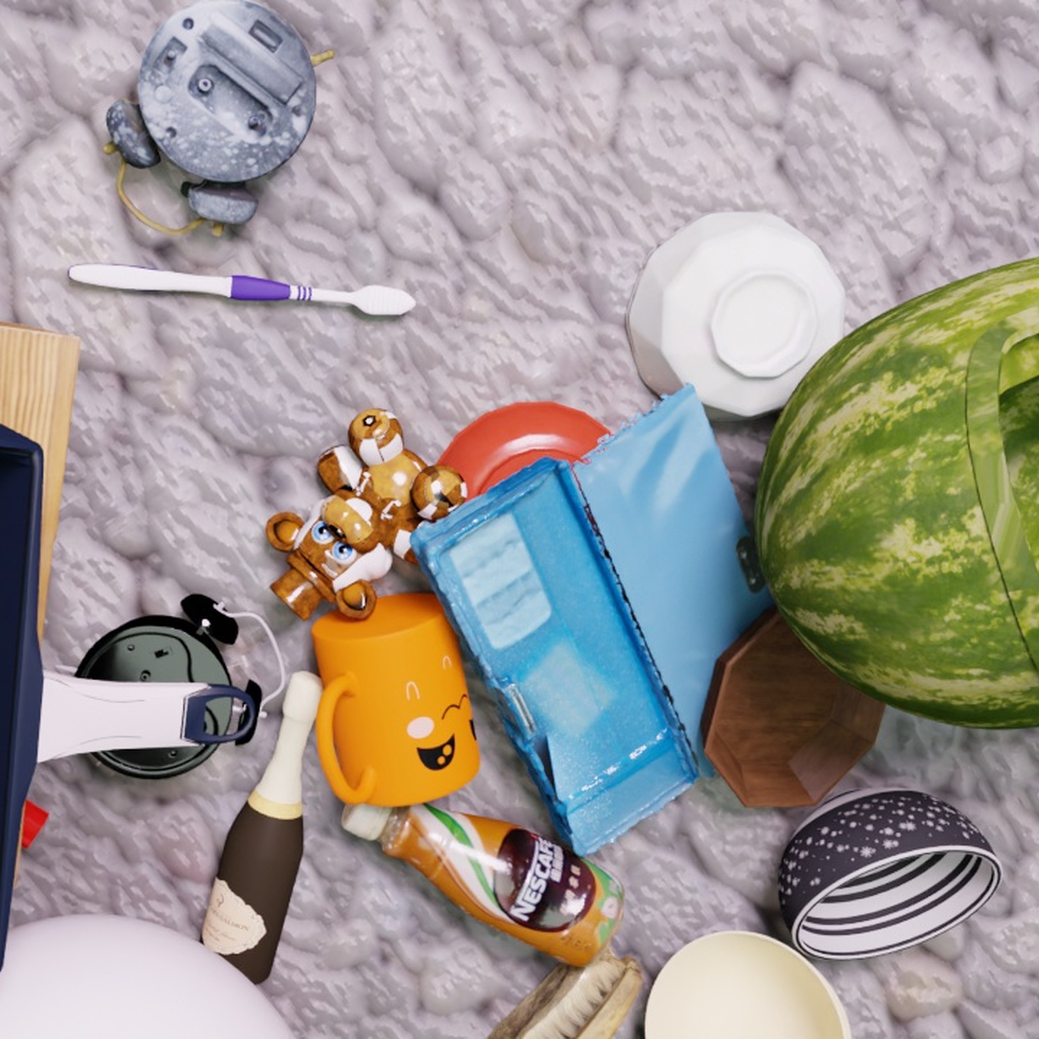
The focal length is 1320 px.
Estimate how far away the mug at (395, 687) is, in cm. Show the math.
Edges: (395, 594), (395, 807)
True size: about 11.6 cm
Size in the image = 807 - 594 = 213 px
Distance from the camera = focal length * true size / size in the image = 1320 * 11.6 / 213 = 71.9 cm
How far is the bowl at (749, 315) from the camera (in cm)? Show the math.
Edges: (628, 315), (845, 315)
True size: about 11.5 cm
Size in the image = 845 - 628 = 217 px
Distance from the camera = focal length * true size / size in the image = 1320 * 11.5 / 217 = 70.0 cm
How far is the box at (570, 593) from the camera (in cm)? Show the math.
Edges: (536, 460), (701, 776)
True size: about 19.5 cm
Size in the image = sqrt((701 - 536)^2 + (776 - 460)^2) = 356 px
Distance from the camera = focal length * true size / size in the image = 1320 * 19.5 / 356 = 72.3 cm
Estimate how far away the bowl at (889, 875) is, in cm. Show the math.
Edges: (777, 874), (1001, 874)
True size: about 12.9 cm
Size in the image = 1001 - 777 = 224 px
Distance from the camera = focal length * true size / size in the image = 1320 * 12.9 / 224 = 76.0 cm
